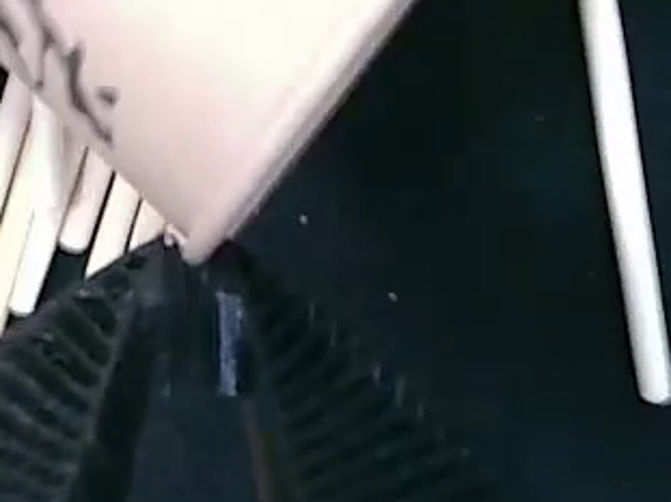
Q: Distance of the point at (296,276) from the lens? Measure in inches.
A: approx. 7 in
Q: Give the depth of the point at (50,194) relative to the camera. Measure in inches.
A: approx. 7 in
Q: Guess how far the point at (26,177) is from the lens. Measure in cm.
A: approx. 17 cm
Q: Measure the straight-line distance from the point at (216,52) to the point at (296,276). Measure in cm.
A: approx. 9 cm
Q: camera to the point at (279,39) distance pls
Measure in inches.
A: approx. 4 in
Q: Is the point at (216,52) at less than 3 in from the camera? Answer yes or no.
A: no
